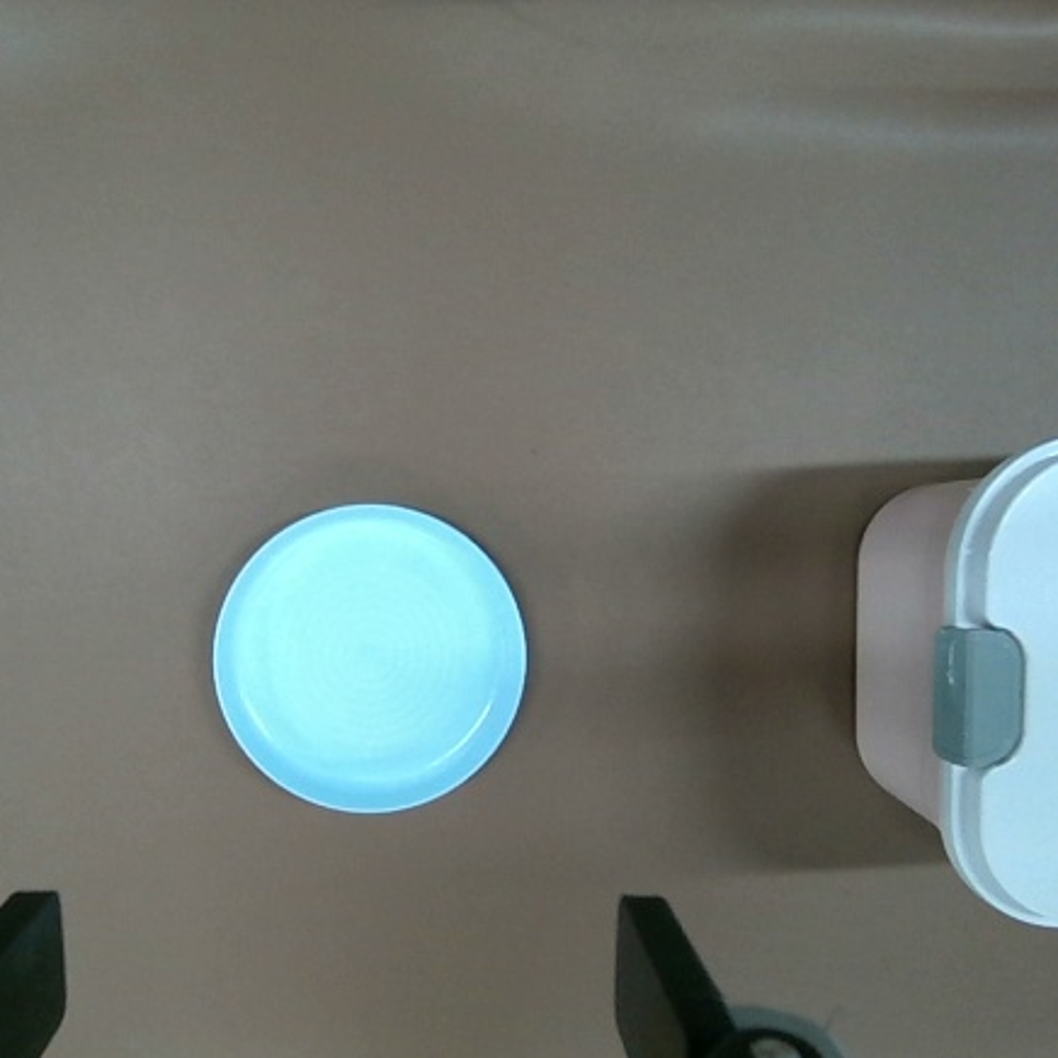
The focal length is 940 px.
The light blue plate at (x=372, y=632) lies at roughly 57.0 centimeters from the camera.
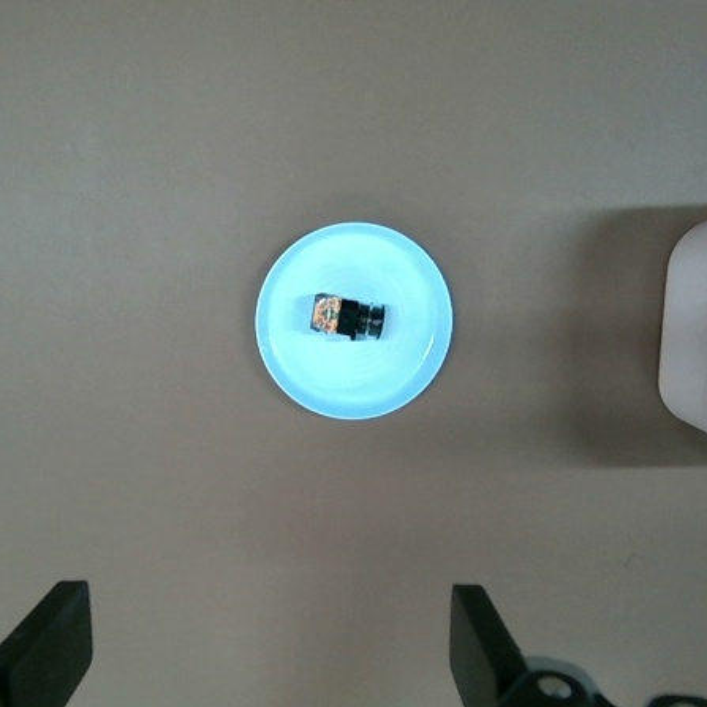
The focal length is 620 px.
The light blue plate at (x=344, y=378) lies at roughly 60.3 centimeters from the camera.
